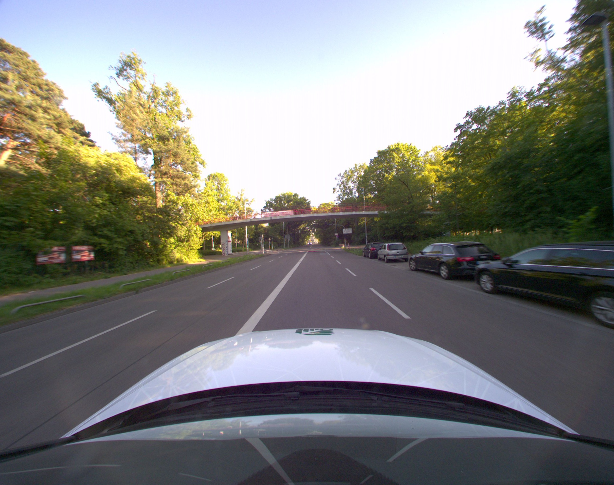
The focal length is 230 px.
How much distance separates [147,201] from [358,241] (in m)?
55.7

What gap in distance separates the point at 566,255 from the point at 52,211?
2111 cm

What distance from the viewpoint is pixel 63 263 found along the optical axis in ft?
42.9

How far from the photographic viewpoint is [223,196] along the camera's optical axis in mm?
76918

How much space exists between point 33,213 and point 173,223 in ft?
31.0

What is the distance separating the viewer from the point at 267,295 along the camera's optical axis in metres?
6.69

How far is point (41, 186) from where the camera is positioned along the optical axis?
1112 cm

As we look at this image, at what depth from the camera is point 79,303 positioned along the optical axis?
726 centimetres

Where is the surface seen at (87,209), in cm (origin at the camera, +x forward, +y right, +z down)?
(1359, -1324, -187)

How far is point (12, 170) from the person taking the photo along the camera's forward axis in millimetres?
13461

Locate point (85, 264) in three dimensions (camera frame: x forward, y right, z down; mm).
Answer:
(15187, -14927, 1542)

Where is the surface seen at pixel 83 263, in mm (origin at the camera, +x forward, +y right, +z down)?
(15488, -15378, 1514)

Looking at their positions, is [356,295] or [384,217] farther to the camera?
[384,217]

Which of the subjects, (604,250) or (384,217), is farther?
(384,217)

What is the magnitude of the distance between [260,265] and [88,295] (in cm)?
1042

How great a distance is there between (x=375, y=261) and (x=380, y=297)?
12.8 metres

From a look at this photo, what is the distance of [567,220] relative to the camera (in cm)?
873

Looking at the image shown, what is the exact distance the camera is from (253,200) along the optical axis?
70987 mm

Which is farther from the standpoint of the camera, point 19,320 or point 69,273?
point 69,273

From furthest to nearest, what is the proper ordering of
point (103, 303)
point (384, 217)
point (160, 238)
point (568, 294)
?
point (384, 217), point (160, 238), point (103, 303), point (568, 294)

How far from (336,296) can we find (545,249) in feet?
16.3

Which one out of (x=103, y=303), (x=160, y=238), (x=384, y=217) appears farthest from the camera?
(x=384, y=217)

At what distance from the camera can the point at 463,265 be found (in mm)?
8415
